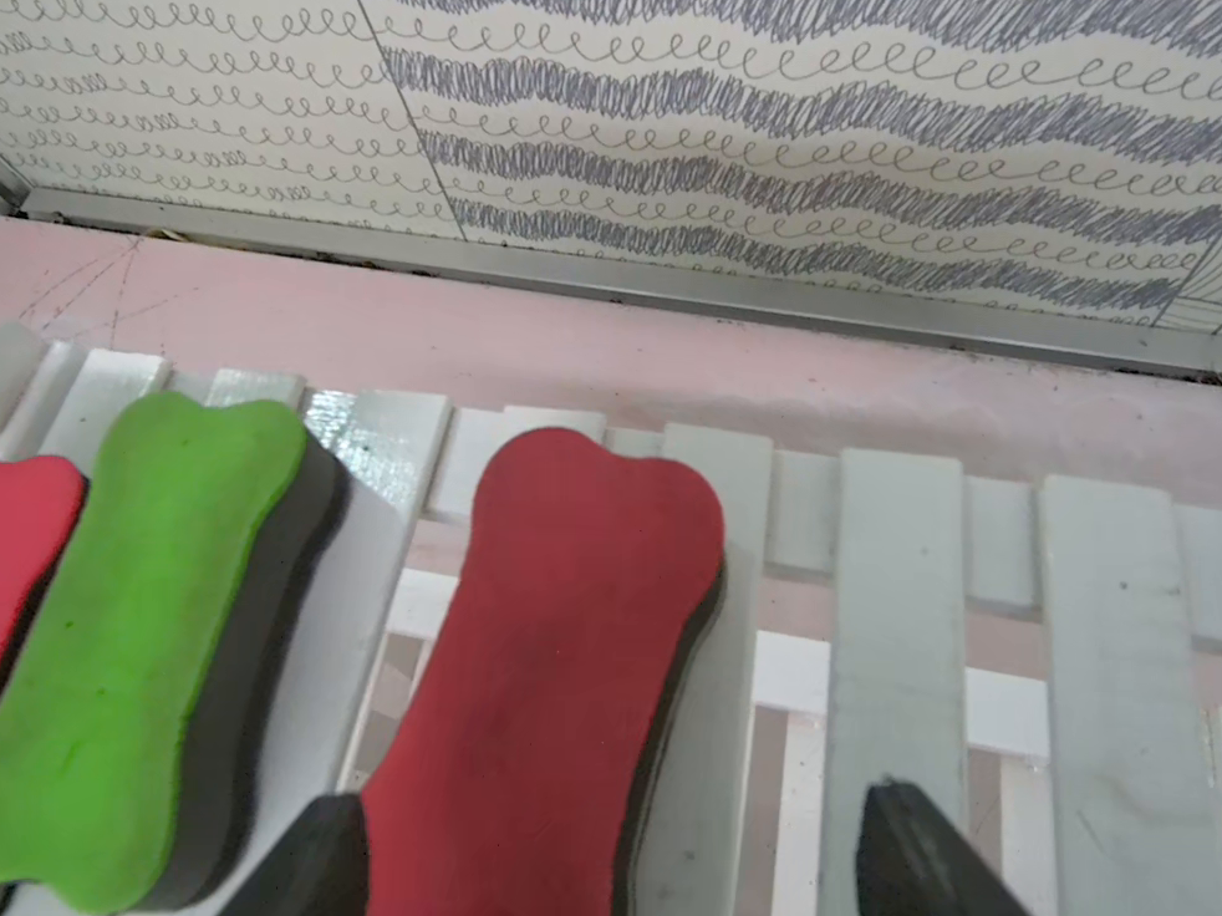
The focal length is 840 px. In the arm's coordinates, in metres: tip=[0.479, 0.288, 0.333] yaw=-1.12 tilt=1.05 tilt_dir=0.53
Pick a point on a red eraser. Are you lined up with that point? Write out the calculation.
Red eraser: pixel (504, 794)
Spot straight below the gripper: (623, 846)
Offset right in the image ≈ -0.015 m
Offset up in the image ≈ 0.005 m
Image right, in the arm's axes = (cos(yaw), sin(yaw)) = (cos(-1.12), sin(-1.12)) = (0.436, -0.900)
Image up, in the arm's axes = (-sin(yaw), cos(yaw)) = (0.900, 0.436)
Move = offset right * image right + offset up * image up = -0.015 * (0.436, -0.900) + 0.005 * (0.900, 0.436) = (-0.002, 0.016) m
Goal = tip + move = (0.479, 0.288) + (-0.002, 0.016) = (0.477, 0.304) m
Length of the move = sqrt((-0.002)^2 + 0.016^2) = 0.016 m
Lined up (within 0.02 m)? 0.016 < 0.02, so yes
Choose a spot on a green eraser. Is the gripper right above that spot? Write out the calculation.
Green eraser: pixel (97, 794)
Spot straight below the gripper: (623, 846)
Offset right in the image ≈ -0.072 m
Offset up in the image ≈ 0.005 m
Image right, in the arm's axes = (cos(yaw), sin(yaw)) = (cos(-1.12), sin(-1.12)) = (0.436, -0.900)
Image up, in the arm's axes = (-sin(yaw), cos(yaw)) = (0.900, 0.436)
Move = offset right * image right + offset up * image up = -0.072 * (0.436, -0.900) + 0.005 * (0.900, 0.436) = (-0.027, 0.067) m
Goal = tip + move = (0.479, 0.288) + (-0.027, 0.067) = (0.452, 0.355) m
Length of the move = sqrt((-0.027)^2 + 0.067^2) = 0.072 m
Lined up (within 0.02 m)? 0.072 >= 0.02, so no
